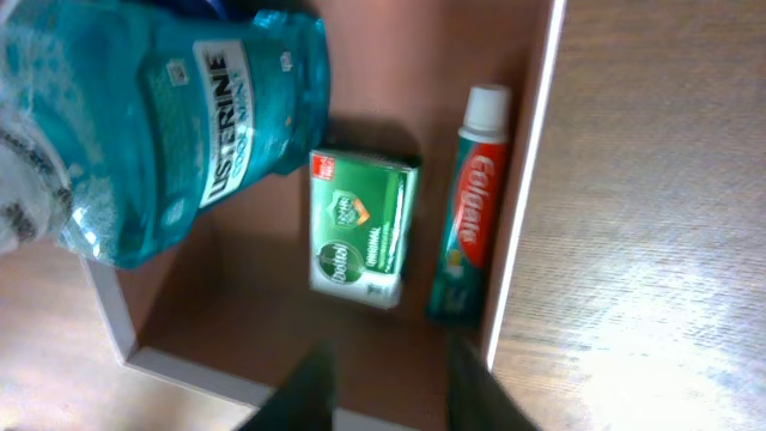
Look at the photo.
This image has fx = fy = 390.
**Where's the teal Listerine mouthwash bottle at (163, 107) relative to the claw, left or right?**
Left for the teal Listerine mouthwash bottle at (163, 107).

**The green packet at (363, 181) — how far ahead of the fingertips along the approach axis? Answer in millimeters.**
Roughly 115 millimeters ahead of the tips.

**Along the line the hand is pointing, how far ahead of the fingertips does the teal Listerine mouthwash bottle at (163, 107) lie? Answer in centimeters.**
The teal Listerine mouthwash bottle at (163, 107) is 3.5 centimeters ahead.

